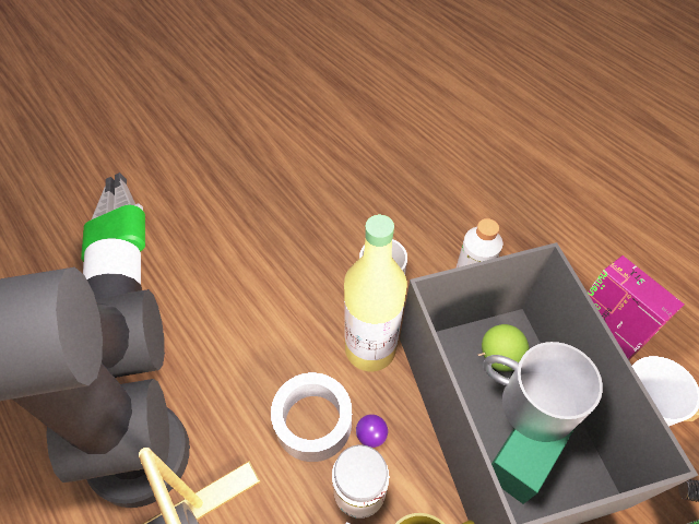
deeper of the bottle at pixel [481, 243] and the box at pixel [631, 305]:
bottle
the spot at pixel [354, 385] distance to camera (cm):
83.0
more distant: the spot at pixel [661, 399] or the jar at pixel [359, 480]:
spot at pixel [661, 399]
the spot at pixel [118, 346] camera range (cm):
63.1
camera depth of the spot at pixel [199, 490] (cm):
73.9
